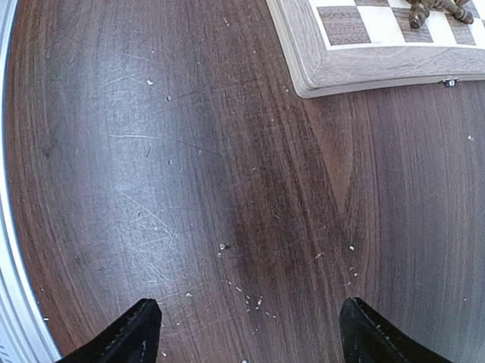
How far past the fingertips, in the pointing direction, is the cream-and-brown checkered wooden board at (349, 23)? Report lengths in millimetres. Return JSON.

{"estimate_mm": 104}

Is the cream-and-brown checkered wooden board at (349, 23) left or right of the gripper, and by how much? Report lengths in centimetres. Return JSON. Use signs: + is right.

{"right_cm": 6.5}

